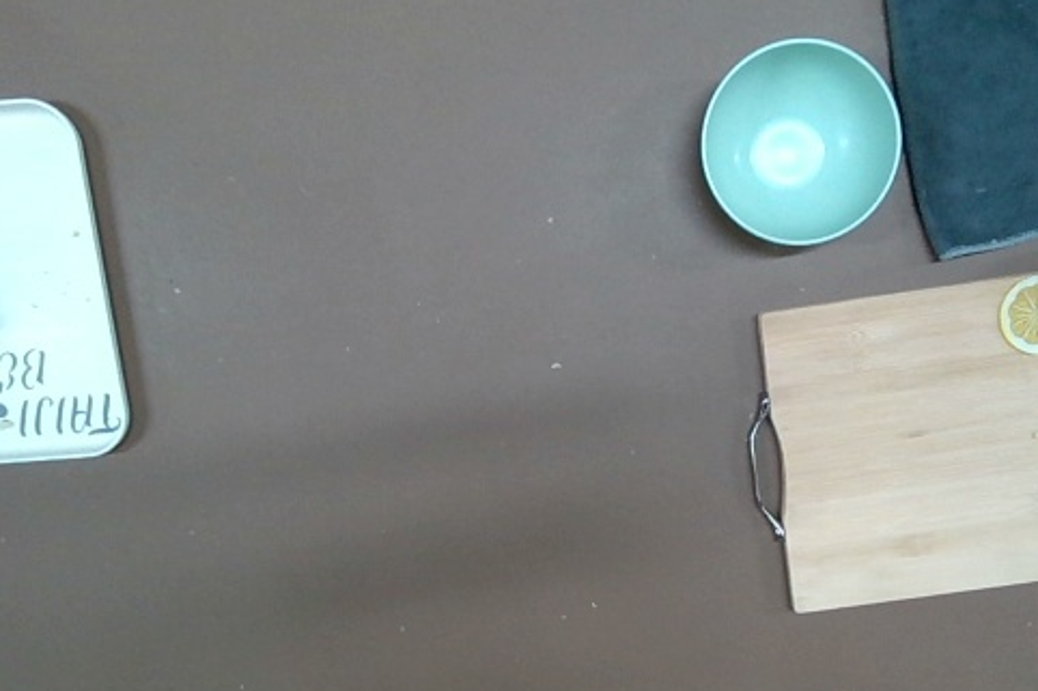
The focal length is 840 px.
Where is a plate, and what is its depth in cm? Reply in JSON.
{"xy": [26, 382], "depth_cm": 63.9}
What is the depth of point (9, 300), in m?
0.629
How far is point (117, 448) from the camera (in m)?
0.651
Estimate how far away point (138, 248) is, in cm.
62.4
